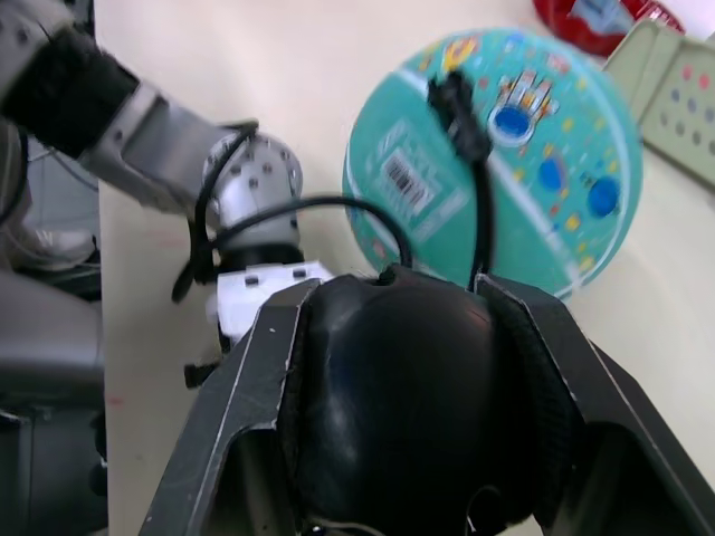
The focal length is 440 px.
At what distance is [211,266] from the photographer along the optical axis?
243 millimetres

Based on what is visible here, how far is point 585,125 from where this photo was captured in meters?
0.218

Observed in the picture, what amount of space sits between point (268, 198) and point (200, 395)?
0.195 meters

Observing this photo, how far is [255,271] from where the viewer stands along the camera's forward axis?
0.208 metres

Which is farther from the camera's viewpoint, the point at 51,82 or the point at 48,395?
the point at 48,395

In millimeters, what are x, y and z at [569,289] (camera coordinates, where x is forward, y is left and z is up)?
(252, -124, -15)

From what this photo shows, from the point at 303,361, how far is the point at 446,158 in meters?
0.172

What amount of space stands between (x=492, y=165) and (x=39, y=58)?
220 millimetres

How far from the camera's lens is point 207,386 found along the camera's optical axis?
0.063 meters

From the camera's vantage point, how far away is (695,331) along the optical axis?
336 millimetres

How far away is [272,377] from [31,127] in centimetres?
22.9

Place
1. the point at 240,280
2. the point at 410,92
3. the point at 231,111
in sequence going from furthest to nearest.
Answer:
the point at 231,111, the point at 410,92, the point at 240,280

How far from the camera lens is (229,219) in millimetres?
242

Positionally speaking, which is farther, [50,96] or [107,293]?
[107,293]

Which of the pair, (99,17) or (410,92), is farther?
(99,17)

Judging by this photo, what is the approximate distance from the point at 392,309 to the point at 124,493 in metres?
0.209

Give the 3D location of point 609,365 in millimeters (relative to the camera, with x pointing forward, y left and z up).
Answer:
(63, -37, -15)

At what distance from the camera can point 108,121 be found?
0.226m

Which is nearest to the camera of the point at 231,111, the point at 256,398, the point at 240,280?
the point at 256,398

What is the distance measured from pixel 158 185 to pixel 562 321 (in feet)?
0.752

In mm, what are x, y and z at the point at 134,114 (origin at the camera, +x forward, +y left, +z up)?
(233, 118, 80)

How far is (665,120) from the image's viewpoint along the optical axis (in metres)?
0.454

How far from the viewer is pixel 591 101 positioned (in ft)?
0.729
